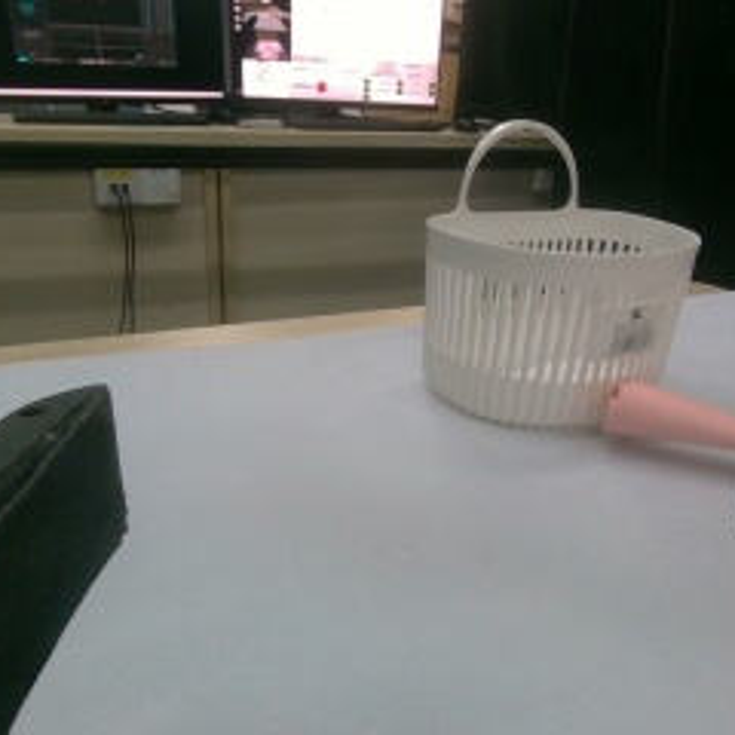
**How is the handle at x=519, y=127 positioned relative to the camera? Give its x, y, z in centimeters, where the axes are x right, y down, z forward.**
(9.2, -14.4, 39.7)

